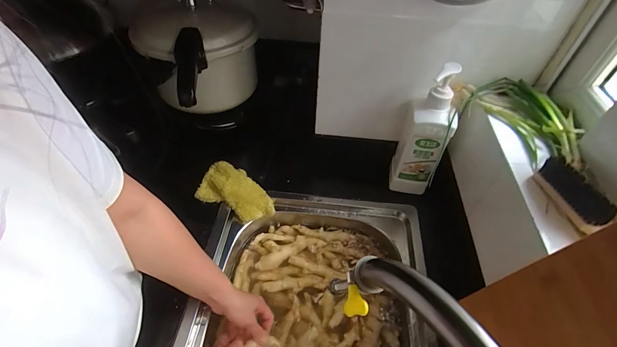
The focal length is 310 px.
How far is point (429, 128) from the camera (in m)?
0.556
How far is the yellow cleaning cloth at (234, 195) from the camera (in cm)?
65.4
